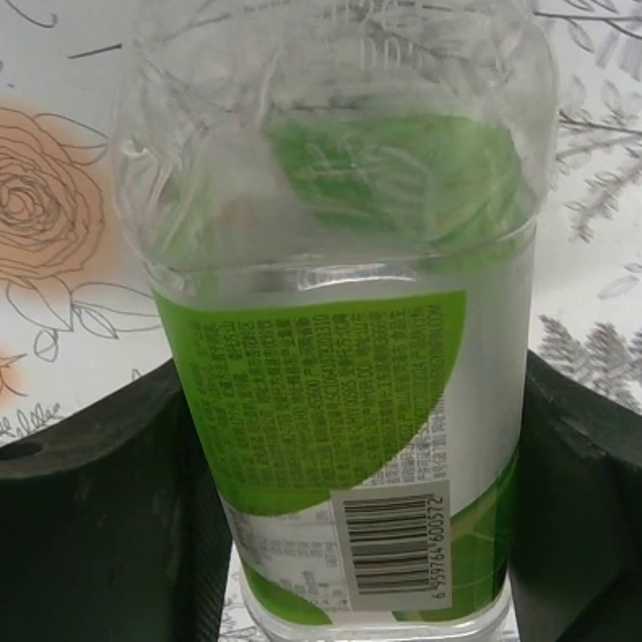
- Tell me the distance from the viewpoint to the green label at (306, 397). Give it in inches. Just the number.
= 3.3
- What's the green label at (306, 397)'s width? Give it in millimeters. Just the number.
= 35
